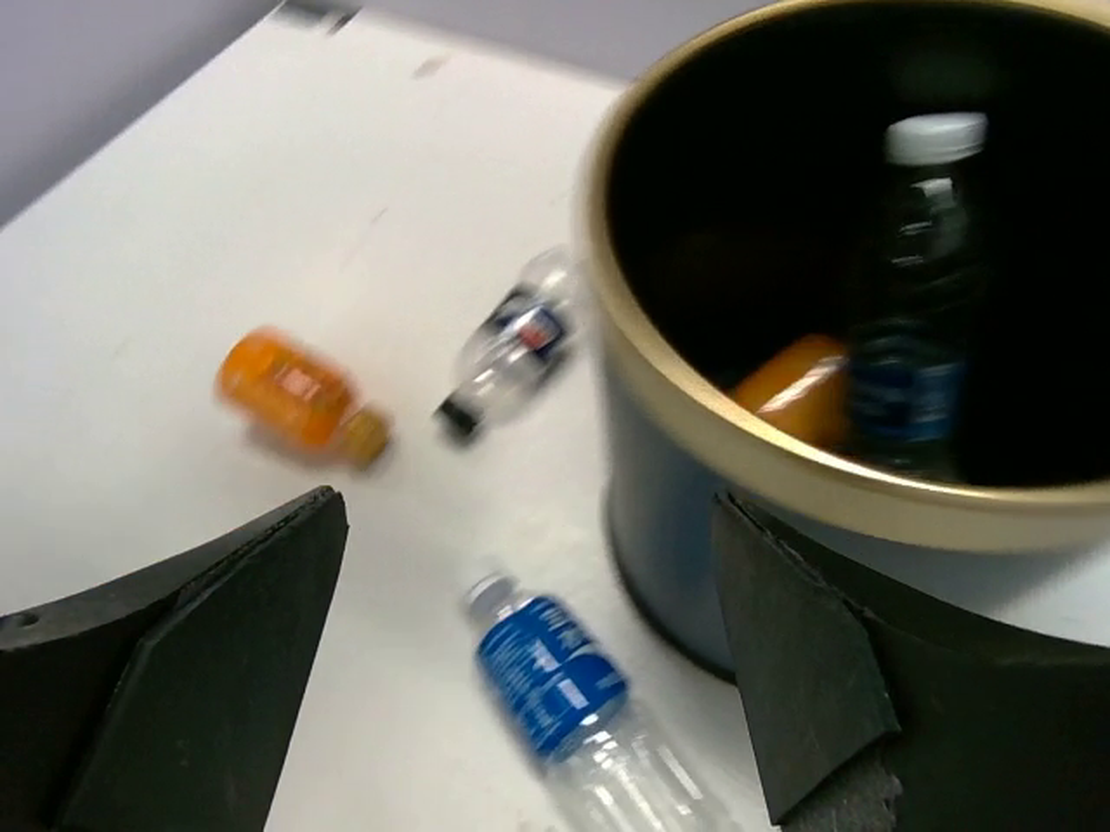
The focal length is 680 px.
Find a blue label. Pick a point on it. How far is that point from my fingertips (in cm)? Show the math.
Where the fingertips would meet: at (526, 502), depth ≈ 14.9 cm
Blue label: at (548, 671), depth ≈ 36.2 cm
Forward = object depth - fingertip depth = 36.2 - 14.9 = 21.3 cm
Right of the fingertips ≈ 0.3 cm
Down from the fingertips ≈ 11.4 cm
Straight-line distance = √(forward² + right² + down²) = √(21.3² + 0.3² + 11.4²) = 24.2 cm
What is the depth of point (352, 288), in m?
0.591
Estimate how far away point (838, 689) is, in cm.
8.3
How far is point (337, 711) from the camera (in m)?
0.418
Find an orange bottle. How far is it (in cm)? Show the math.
Position in the image: (295, 390)
Opposite edges: (233, 350), (379, 452)
Size in pixels = √((379 - 233)² + (452 - 350)²) = 178 px
Physical size ≈ 12.4 cm
Depth = focal length × physical size / size in pixels = 680 × 12.4 / 178 = 47.4 cm
